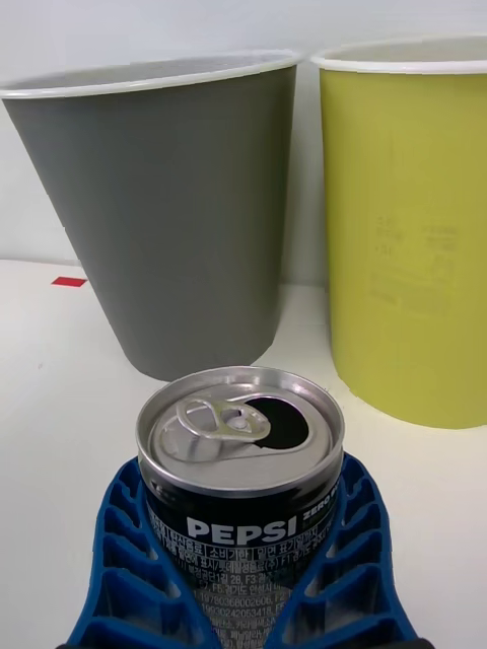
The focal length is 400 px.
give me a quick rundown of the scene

A blue ribbed gripper is holding a black Pepsi can over a white surface. Behind it are a dark gray container on the left and a yellow-green one on the right, both with white rims. There's also a small red mark on the surface at the far left.

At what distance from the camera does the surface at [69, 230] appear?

283 mm.

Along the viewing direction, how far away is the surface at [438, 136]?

167 mm.

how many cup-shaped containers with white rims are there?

There are two cup-shaped containers with white rims.

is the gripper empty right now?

No, it's holding something.

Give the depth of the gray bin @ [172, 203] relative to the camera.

238 mm.

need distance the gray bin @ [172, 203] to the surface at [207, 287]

69 mm.

